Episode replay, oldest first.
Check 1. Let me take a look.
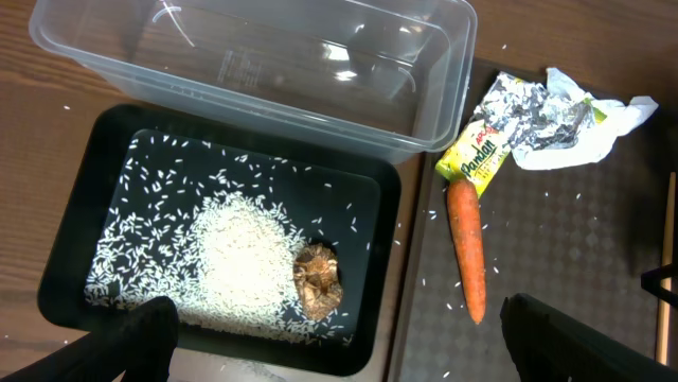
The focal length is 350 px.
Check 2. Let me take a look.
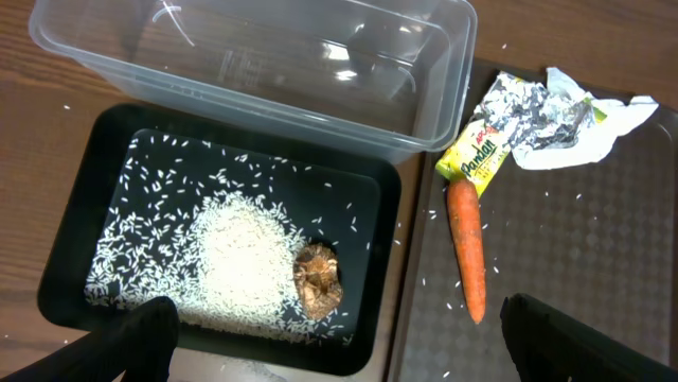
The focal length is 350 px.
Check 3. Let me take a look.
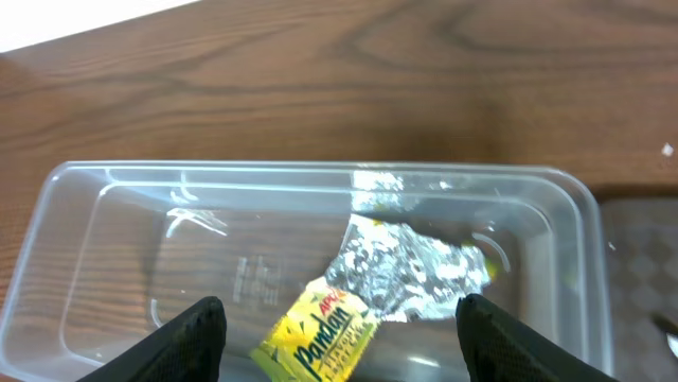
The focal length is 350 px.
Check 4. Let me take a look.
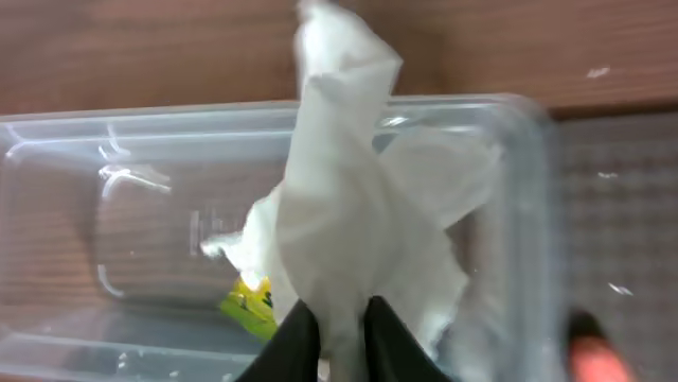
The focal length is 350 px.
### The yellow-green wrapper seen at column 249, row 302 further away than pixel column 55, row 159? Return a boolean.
False

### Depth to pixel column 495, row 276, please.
0.224 m

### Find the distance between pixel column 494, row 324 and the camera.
0.222 m

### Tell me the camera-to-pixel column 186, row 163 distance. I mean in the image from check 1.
0.329 m

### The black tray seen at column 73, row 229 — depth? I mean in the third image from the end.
0.285 m

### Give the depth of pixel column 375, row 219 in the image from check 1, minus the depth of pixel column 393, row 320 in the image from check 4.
0.262 m

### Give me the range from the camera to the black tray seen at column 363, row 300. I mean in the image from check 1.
0.320 m

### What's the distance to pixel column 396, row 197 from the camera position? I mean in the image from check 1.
0.319 m

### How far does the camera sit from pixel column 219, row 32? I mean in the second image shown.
0.353 m

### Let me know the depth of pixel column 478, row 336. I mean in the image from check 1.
0.329 m

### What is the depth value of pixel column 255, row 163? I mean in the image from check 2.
0.335 m

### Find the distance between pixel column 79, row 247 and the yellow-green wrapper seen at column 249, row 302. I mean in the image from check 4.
0.182 m

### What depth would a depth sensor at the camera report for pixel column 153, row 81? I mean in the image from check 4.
0.280 m

